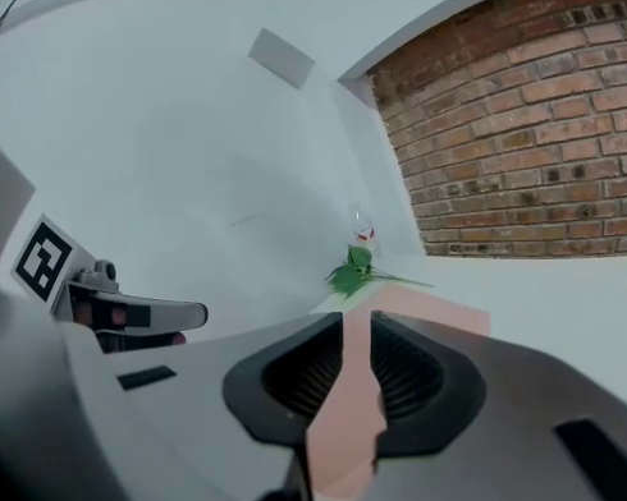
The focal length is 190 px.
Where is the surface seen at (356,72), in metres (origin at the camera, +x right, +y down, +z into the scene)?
(0.122, -0.611, 0.484)

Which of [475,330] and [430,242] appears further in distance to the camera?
[430,242]

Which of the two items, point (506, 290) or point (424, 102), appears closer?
point (506, 290)

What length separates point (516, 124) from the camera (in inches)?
10.68

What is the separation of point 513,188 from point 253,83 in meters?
0.929

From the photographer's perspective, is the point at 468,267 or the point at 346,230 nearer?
the point at 468,267

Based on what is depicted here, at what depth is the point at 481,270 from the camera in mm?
362

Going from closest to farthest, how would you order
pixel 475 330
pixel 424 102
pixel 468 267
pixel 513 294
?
pixel 475 330 < pixel 513 294 < pixel 468 267 < pixel 424 102

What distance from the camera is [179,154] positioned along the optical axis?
46.0 centimetres

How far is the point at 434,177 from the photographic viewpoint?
562 millimetres

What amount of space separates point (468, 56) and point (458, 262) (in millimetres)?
612

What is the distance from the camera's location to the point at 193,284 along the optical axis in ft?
1.658

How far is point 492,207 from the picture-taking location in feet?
1.465

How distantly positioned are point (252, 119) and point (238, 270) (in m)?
0.476

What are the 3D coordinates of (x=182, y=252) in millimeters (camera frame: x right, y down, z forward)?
(-350, 14, 489)

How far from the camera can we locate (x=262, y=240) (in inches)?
23.38

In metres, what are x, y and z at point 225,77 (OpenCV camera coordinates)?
(-0.323, -0.550, 0.479)

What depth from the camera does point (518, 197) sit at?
361 mm

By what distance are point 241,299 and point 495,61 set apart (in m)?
1.000

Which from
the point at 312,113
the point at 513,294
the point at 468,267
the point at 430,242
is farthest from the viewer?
the point at 430,242

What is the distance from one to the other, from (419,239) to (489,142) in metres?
0.472

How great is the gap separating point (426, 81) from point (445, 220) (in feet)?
1.662

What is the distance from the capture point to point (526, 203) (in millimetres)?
349
